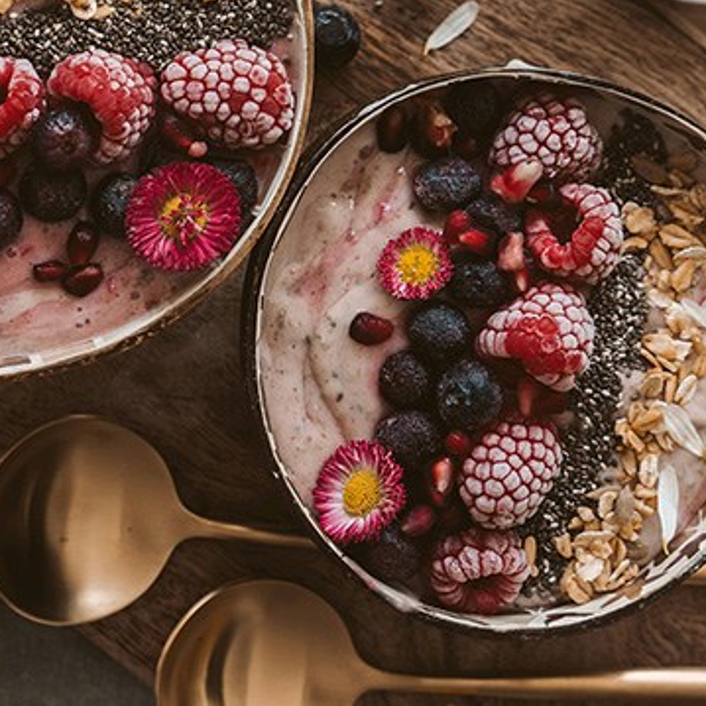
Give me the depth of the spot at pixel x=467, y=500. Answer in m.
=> Approx. 0.352 m.
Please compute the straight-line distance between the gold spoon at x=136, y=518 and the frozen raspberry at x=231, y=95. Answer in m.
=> Approx. 0.106 m.
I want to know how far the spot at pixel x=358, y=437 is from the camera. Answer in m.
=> Approx. 0.360 m.
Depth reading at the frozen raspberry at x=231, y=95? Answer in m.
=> Approx. 0.330 m.
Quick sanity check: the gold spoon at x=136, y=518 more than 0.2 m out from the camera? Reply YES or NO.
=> YES.
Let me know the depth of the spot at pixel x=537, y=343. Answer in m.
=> Approx. 0.340 m.
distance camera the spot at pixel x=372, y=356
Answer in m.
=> Approx. 0.360 m.
